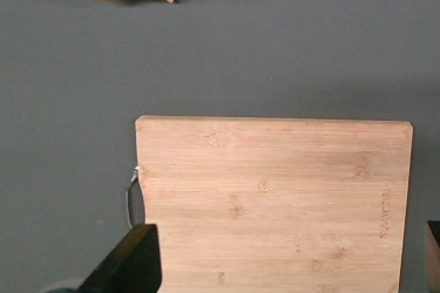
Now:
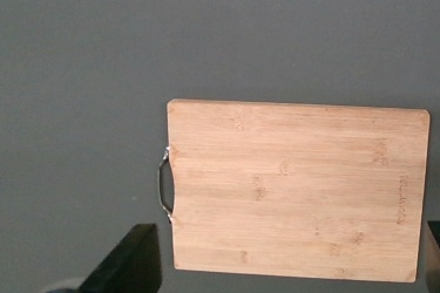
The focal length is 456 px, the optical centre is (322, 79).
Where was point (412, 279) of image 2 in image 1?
[394, 291]
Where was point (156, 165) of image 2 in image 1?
[124, 185]
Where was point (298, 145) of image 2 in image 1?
[277, 162]
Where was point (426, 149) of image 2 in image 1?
[409, 162]
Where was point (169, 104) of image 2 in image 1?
[137, 122]
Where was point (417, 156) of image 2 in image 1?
[399, 169]
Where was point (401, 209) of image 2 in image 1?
[384, 222]
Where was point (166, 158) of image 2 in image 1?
[135, 179]
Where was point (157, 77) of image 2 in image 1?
[124, 93]
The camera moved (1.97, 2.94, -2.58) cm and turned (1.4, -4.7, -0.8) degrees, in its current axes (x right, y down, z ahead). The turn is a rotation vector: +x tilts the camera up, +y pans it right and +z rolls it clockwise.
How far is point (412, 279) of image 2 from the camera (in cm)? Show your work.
Same point in image 1: (394, 291)
Lens distortion: small
With the camera's turn undone = (394, 291) rotated by (-1.4, 4.7, 0.8) degrees = (431, 310)
Parallax in y = 310 − 279 = 31 px
Pixels from centre = 310 − 79 = 231 px
Depth = (focal length × move down − pixels from centre × move ahead) / parallax = (456 × 2.94 − 231 × (-2.58)) / 31 = (1340.64 − (-595.98)) / 31 = 1936.62 / 31 = 62.5 cm
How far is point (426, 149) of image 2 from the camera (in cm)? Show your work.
Same point in image 1: (409, 162)
Lens distortion: small
With the camera's turn undone = (409, 162) rotated by (-1.4, 4.7, 0.8) degrees = (448, 177)
Parallax in y = 177 − 149 = 28 px
Pixels from centre = 177 − 79 = 98 px
Depth = (focal length × move down − pixels from centre × move ahead) / parallax = (456 × 2.94 − 98 × (-2.58)) / 28 = (1340.64 − (-252.84)) / 28 = 1593.48 / 28 = 56.9 cm
